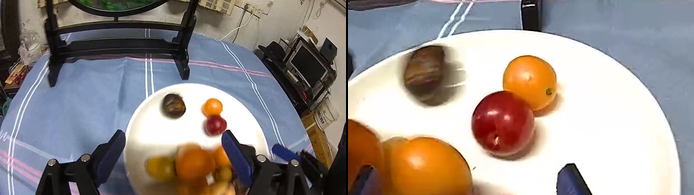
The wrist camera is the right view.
**Question:** What's the straight distance from the white plate at (618, 120) over to the dark brown fruit at (425, 74), in cm? A rough figure will do.
**Answer:** Approximately 14 cm.

**Question:** Grasp planning: width of the dark brown fruit at (425, 74), in cm? A rough figure will do.
**Answer:** Approximately 3 cm.

**Question:** closest to cam between the orange at (429, 173) and the dark brown fruit at (425, 74)?
**Answer:** The orange.

